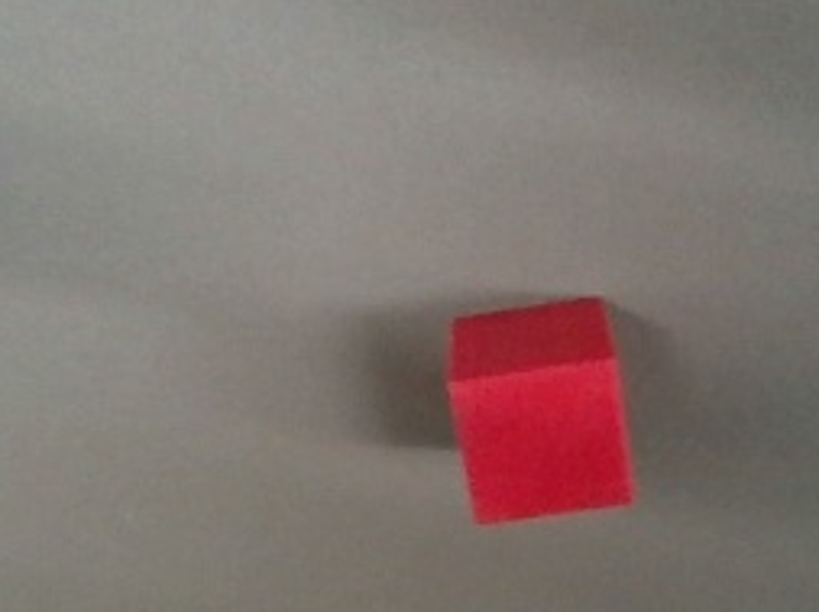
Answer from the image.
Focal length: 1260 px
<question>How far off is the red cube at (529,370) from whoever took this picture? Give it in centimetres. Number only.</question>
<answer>23.7</answer>
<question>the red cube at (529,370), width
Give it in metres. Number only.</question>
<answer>0.032</answer>
